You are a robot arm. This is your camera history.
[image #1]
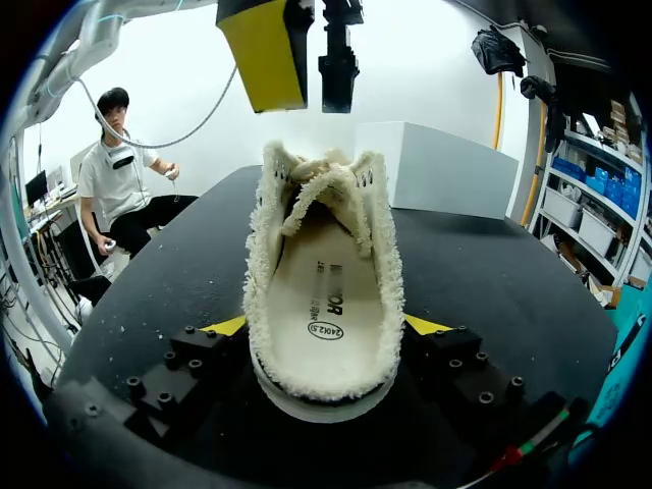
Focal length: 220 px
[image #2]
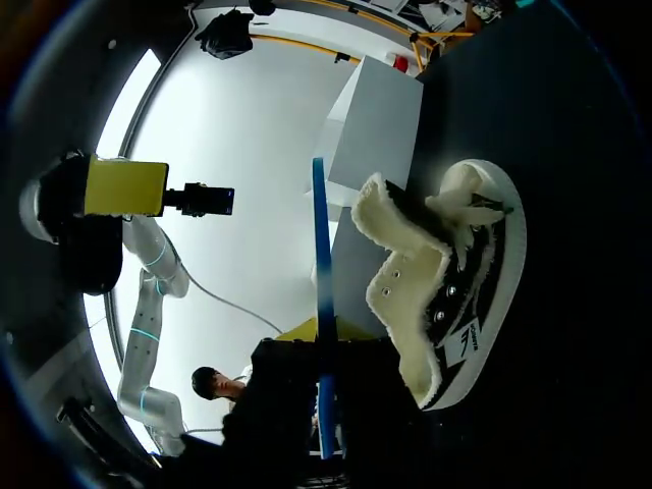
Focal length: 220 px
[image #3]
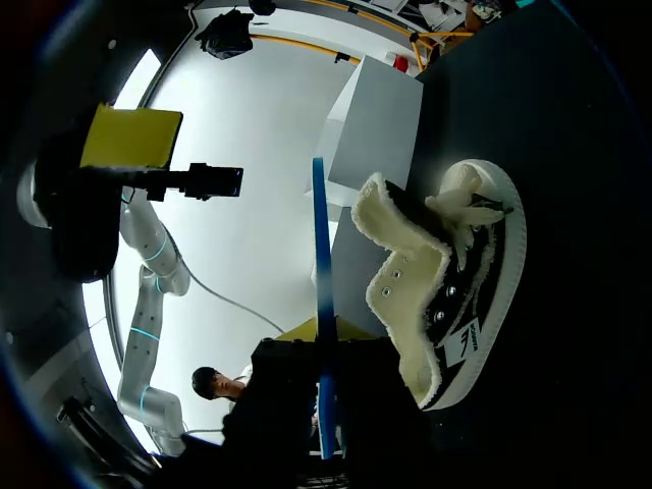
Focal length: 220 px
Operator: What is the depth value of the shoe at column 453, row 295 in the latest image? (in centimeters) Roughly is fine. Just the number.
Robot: 12
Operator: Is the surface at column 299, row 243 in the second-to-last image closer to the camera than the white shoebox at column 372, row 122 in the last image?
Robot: no
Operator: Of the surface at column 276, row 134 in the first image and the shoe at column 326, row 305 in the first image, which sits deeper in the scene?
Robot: surface at column 276, row 134 in the first image
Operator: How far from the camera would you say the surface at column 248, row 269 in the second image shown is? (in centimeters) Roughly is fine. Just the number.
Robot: 148
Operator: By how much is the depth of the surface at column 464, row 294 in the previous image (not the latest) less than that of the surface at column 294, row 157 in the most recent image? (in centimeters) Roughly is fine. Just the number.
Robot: 135
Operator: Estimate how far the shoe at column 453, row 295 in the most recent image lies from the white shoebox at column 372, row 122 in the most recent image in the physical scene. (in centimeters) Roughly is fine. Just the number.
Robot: 32
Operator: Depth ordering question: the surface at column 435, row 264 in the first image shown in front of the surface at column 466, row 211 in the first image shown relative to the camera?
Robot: yes
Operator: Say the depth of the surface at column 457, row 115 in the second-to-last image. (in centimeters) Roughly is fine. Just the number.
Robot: 24
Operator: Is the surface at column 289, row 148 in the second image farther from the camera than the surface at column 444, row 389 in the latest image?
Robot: yes
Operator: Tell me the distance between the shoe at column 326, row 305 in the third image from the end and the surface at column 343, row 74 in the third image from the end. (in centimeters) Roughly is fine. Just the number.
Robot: 15
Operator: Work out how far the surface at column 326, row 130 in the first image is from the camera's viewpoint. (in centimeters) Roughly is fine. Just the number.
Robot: 122
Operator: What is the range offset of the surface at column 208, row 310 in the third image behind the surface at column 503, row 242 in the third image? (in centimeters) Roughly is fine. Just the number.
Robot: 130
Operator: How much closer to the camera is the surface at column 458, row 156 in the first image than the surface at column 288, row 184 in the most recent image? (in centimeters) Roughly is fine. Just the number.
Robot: 120
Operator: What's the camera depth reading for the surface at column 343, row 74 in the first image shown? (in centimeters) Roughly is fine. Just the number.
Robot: 12
